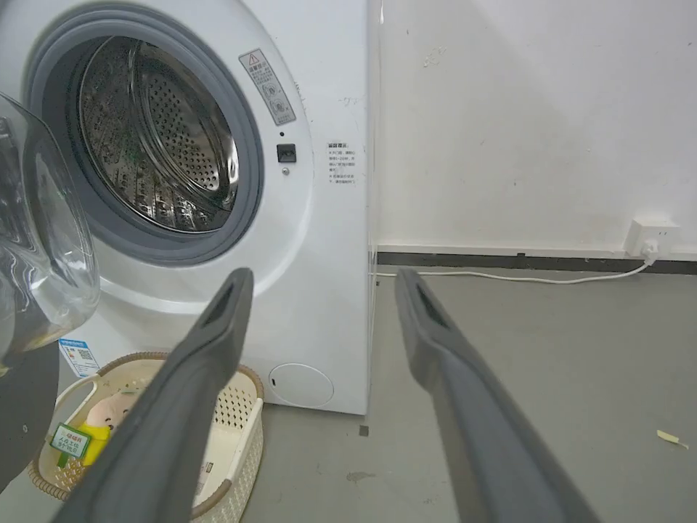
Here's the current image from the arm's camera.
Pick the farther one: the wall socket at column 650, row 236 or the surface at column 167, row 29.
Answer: the wall socket at column 650, row 236
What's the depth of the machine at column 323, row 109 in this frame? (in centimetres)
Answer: ~36.7 centimeters
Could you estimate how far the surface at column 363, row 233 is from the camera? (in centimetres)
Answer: ~43.6 centimeters
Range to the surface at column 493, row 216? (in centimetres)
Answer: ~96.0 centimeters
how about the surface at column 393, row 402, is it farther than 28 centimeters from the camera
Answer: yep
